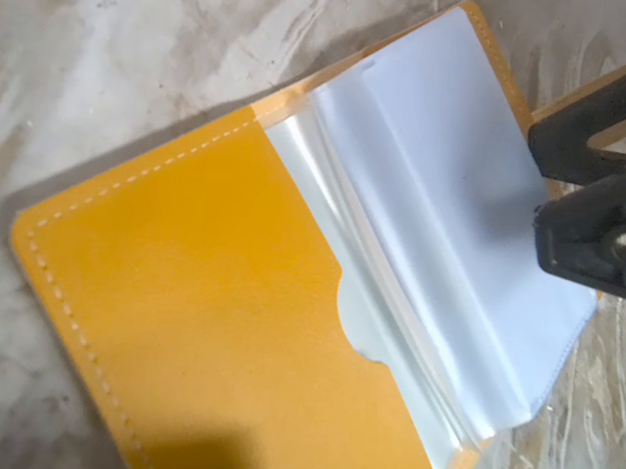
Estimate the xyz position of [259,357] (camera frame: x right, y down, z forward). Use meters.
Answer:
(-0.012, 0.024, 0.107)

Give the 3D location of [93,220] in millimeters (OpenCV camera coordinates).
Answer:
(-41, -2, 92)

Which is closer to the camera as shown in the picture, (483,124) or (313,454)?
(313,454)

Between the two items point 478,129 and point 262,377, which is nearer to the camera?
point 262,377

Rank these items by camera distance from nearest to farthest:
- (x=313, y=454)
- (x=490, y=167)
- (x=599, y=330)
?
(x=313, y=454) → (x=490, y=167) → (x=599, y=330)

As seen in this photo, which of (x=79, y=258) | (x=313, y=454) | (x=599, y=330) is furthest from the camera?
(x=599, y=330)

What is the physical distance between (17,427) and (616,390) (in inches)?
7.58

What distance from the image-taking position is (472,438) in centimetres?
14.0

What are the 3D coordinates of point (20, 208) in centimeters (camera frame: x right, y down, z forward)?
(-5.4, -0.4, 8.8)

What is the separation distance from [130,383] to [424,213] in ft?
0.259

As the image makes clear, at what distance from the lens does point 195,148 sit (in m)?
0.106

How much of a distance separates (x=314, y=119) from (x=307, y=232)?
0.026 meters

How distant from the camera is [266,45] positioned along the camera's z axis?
0.128 m

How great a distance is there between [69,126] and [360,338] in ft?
0.255

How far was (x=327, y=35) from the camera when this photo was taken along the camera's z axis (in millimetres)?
141

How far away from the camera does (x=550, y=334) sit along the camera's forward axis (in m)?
0.154

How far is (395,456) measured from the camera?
12.4 cm

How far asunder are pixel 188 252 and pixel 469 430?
86mm

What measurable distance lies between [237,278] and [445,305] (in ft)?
0.186

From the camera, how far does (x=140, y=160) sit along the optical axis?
0.099 meters

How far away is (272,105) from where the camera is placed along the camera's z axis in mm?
121

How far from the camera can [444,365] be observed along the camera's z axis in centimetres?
13.5
